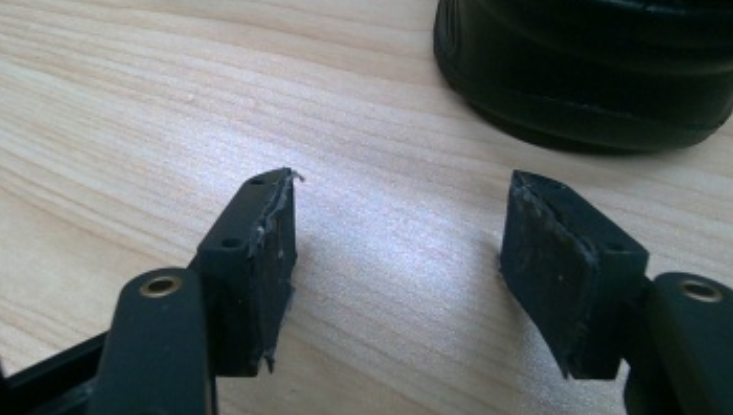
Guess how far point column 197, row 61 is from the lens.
0.138 metres
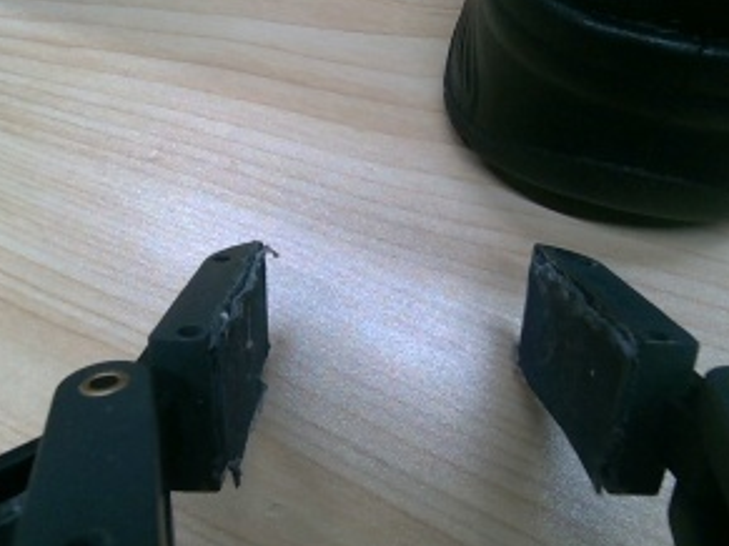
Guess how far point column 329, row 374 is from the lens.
0.108 metres
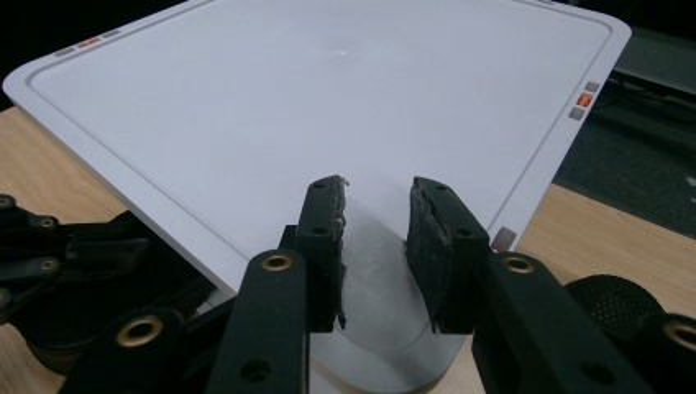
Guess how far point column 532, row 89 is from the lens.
0.176 metres
